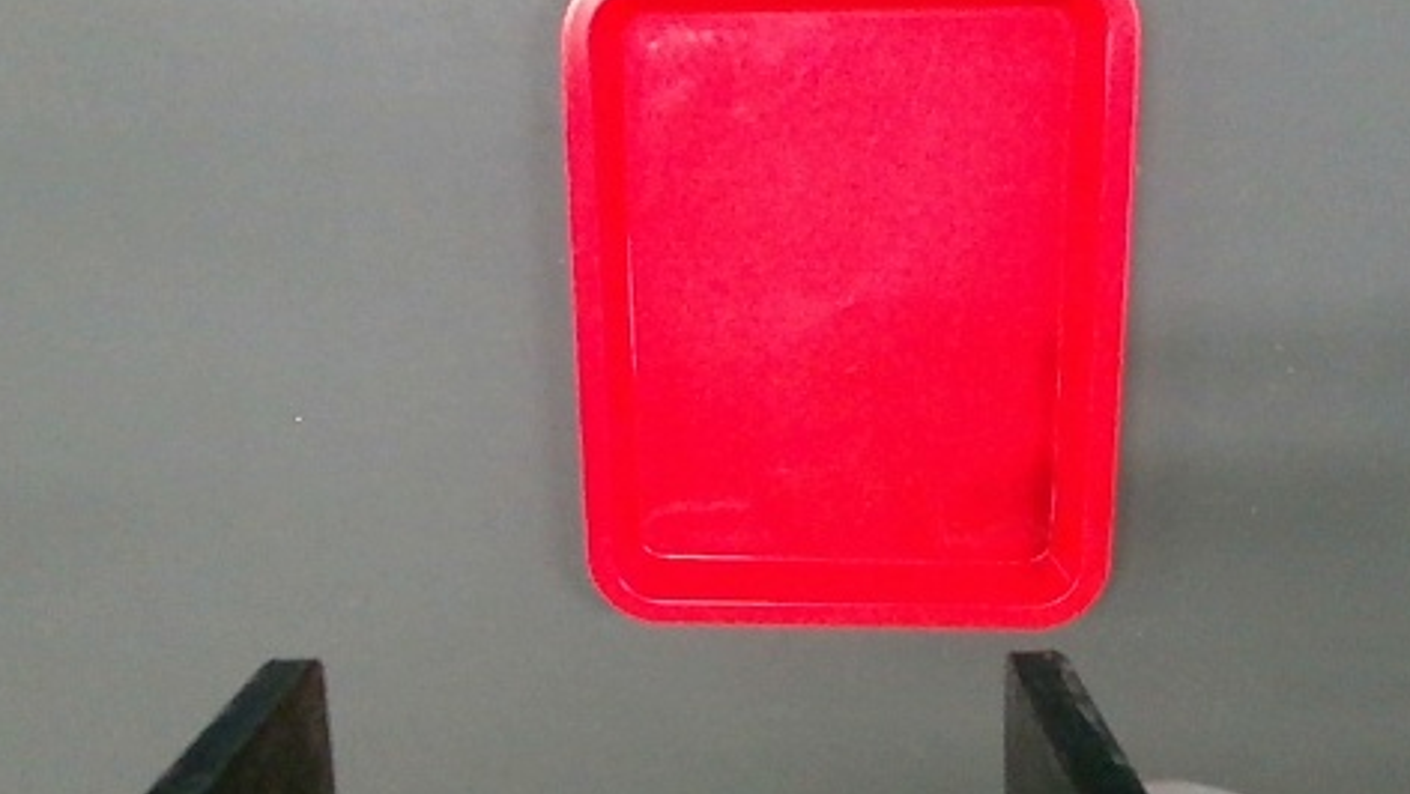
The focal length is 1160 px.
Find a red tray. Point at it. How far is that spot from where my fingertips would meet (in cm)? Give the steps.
Where the fingertips would meet: pixel (671, 730), depth ≈ 16.4 cm
Red tray: pixel (849, 168), depth ≈ 57.1 cm
Forward = object depth - fingertip depth = 57.1 - 16.4 = 40.7 cm
Right of the fingertips ≈ 6.2 cm
Down from the fingertips ≈ -12.4 cm
Straight-line distance = sqrt(forward^2 + right^2 + down^2) = sqrt(40.7^2 + 6.2^2 + (-12.4)^2) = 43.0 cm
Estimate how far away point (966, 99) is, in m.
0.56
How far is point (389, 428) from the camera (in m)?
0.62
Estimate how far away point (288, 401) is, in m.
0.62
